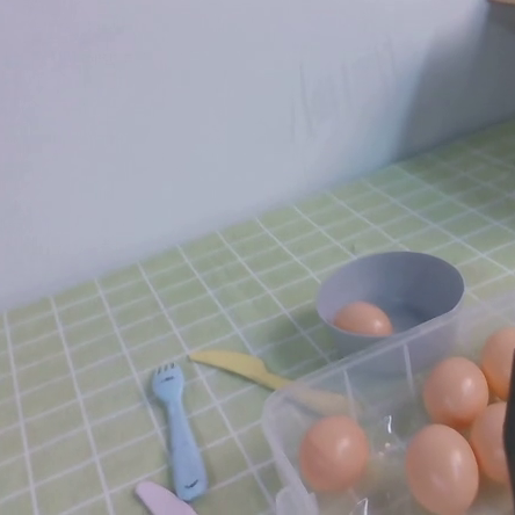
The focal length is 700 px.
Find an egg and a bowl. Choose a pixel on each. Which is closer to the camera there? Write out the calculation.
Egg: at (442, 471), depth ≈ 40.4 cm
Bowl: at (415, 288), depth ≈ 61.1 cm
Depths: 40.4 < 61.1
Closer to the camera: egg
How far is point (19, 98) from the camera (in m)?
0.66
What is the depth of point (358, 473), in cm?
44.2
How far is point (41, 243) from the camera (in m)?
0.73
